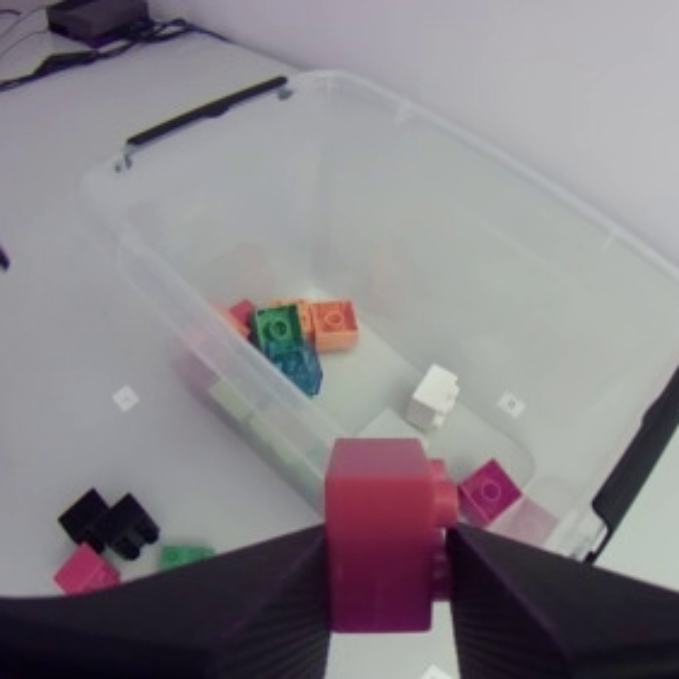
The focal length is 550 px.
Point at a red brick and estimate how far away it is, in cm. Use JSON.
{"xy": [381, 538], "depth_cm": 9.7}
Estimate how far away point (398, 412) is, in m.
0.382
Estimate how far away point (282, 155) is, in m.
0.322
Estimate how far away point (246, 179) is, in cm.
31.3
